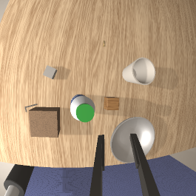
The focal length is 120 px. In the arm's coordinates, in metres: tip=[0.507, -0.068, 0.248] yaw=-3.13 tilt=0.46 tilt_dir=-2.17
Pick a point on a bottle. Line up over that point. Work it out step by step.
Bottle: pixel (82, 109)
Where the gripper would land: (88, 107)
Gap right in the picture ~ -0.030 m
Gap up in the picture ~ 0.019 m
Picture right, in the arm's axes = (cos(yaw), sin(yaw)) = (cos(-3.13), sin(-3.13)) = (-1.000, -0.012)
Picture up, in the arm's axes = (-sin(yaw), cos(yaw)) = (0.012, -1.000)
Move = gap right * picture right + gap up * picture up = -0.030 * (-1.000, -0.012) + 0.019 * (0.012, -1.000) = (0.030, -0.019) m
Target = tip + move = (0.507, -0.068) + (0.030, -0.019) = (0.537, -0.087) m
Length of the move = sqrt(0.030**2 + (-0.019)**2) = 0.036 m
Lined up before moving (within 0.02 m)? 0.036 >= 0.02, so no
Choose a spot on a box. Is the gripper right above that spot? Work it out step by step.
Box: pixel (44, 122)
Where the gripper would land: (88, 107)
Gap right in the picture ~ -0.116 m
Gap up in the picture ~ -0.019 m
Picture right, in the arm's axes = (cos(yaw), sin(yaw)) = (cos(-3.13), sin(-3.13)) = (-1.000, -0.012)
Picture up, in the arm's axes = (-sin(yaw), cos(yaw)) = (0.012, -1.000)
Move = gap right * picture right + gap up * picture up = -0.116 * (-1.000, -0.012) + (-0.019) * (0.012, -1.000) = (0.116, 0.020) m
Target = tip + move = (0.507, -0.068) + (0.116, 0.020) = (0.623, -0.048) m
Length of the move = sqrt(0.116**2 + 0.020**2) = 0.118 m
Lined up (within 0.02 m)? 0.118 >= 0.02, so no
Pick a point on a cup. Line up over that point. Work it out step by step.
Cup: pixel (140, 72)
Where the gripper would land: (88, 107)
Gap right in the picture ~ 0.154 m
Gap up in the picture ~ 0.100 m
Picture right, in the arm's axes = (cos(yaw), sin(yaw)) = (cos(-3.13), sin(-3.13)) = (-1.000, -0.012)
Picture up, in the arm's axes = (-sin(yaw), cos(yaw)) = (0.012, -1.000)
Move = gap right * picture right + gap up * picture up = 0.154 * (-1.000, -0.012) + 0.100 * (0.012, -1.000) = (-0.153, -0.102) m
Target = tip + move = (0.507, -0.068) + (-0.153, -0.102) = (0.354, -0.170) m
Length of the move = sqrt((-0.153)**2 + (-0.102)**2) = 0.184 m
Lined up before moving (within 0.02 m)? 0.184 >= 0.02, so no
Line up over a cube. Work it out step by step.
Cube: pixel (112, 104)
Where the gripper would land: (88, 107)
Gap right in the picture ~ 0.059 m
Gap up in the picture ~ 0.009 m
Picture right, in the arm's axes = (cos(yaw), sin(yaw)) = (cos(-3.13), sin(-3.13)) = (-1.000, -0.012)
Picture up, in the arm's axes = (-sin(yaw), cos(yaw)) = (0.012, -1.000)
Move = gap right * picture right + gap up * picture up = 0.059 * (-1.000, -0.012) + 0.009 * (0.012, -1.000) = (-0.059, -0.010) m
Target = tip + move = (0.507, -0.068) + (-0.059, -0.010) = (0.448, -0.078) m
Length of the move = sqrt((-0.059)**2 + (-0.010)**2) = 0.060 m
Lined up before moving (within 0.02 m)? 0.060 >= 0.02, so no
